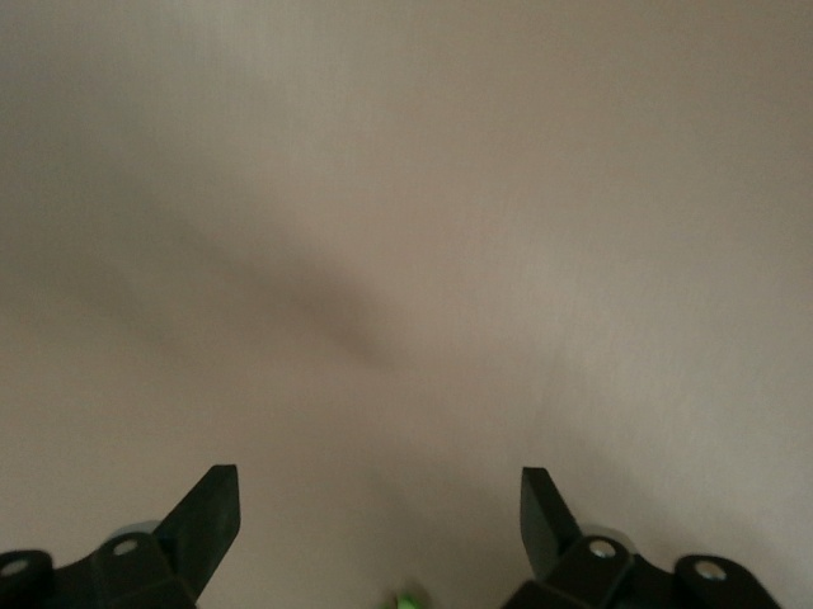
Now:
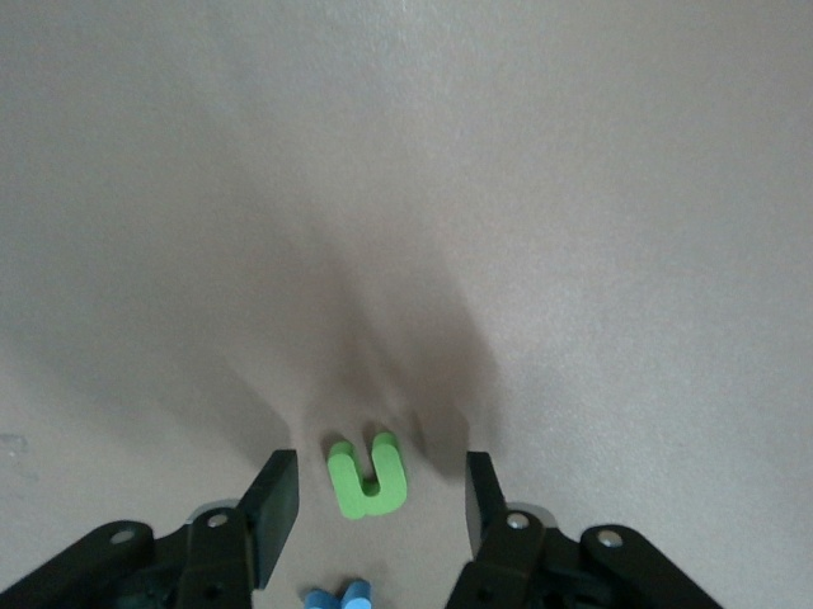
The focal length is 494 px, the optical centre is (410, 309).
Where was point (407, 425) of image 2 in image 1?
[414, 591]
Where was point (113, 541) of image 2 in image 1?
on the gripper
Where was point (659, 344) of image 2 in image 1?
hidden
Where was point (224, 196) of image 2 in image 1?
[271, 518]
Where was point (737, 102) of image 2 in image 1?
[517, 374]
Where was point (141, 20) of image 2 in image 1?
[198, 455]
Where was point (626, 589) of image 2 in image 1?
on the gripper
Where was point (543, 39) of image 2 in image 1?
[402, 386]
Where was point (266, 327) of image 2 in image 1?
[318, 572]
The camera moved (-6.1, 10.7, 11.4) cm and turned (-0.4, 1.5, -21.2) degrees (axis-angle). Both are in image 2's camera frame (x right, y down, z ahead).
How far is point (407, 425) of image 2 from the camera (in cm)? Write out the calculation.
In image 1: (414, 591)
Lens distortion: small
Without the rotation = (414, 591) rotated by (0.4, -1.5, 21.2) degrees = (300, 567)
Parallax in y = 567 - 425 = 142 px
Pixels from centre = 567 - 309 = 258 px
Depth = (focal length * move down - pixels from centre * move ahead) / parallax = (494 * 10.7 - 258 * 11.4) / 142 = (5285.8 - 2941.2) / 142 = 2344.6 / 142 = 16.5 cm
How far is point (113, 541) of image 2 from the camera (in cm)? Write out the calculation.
In image 1: it moves with the camera, so can't triangulate
Depth ~ 10.4 cm
